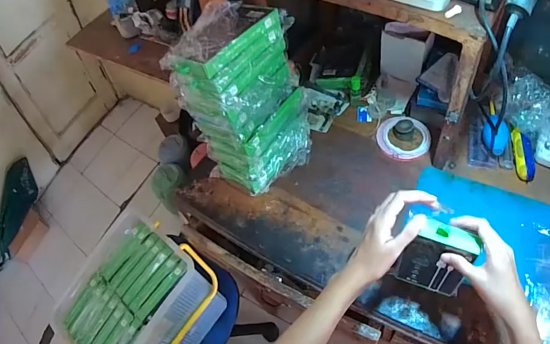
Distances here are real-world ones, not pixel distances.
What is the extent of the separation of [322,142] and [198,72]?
0.982ft

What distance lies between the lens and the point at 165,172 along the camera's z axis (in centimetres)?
142.7

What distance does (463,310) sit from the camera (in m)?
0.48

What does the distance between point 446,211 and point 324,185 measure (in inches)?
8.61

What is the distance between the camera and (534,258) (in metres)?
0.48

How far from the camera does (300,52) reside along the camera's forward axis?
2.716ft

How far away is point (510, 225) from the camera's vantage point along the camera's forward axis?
0.53 metres

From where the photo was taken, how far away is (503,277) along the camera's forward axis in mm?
338

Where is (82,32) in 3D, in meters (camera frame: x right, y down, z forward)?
(-0.738, -0.483, 1.152)

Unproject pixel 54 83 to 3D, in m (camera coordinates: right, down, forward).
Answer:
(-1.351, -0.498, 1.868)

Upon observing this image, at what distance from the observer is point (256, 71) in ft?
1.84

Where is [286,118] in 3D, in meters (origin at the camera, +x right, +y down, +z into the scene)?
(0.019, -0.094, 0.655)

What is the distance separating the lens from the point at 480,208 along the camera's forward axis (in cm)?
56.1

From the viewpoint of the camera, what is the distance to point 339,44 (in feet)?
2.78
